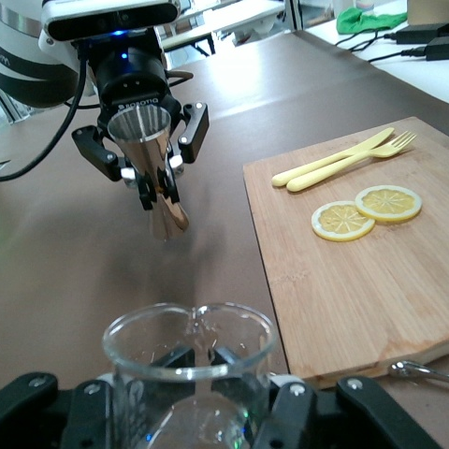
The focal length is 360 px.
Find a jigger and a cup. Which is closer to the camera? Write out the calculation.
Jigger: at (139, 128), depth ≈ 27.0 cm
Cup: at (192, 369), depth ≈ 11.0 cm
Compare the depths: 11.0 < 27.0
Closer: cup
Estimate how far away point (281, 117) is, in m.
0.661
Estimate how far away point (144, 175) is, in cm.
27.2
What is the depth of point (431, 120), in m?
0.489
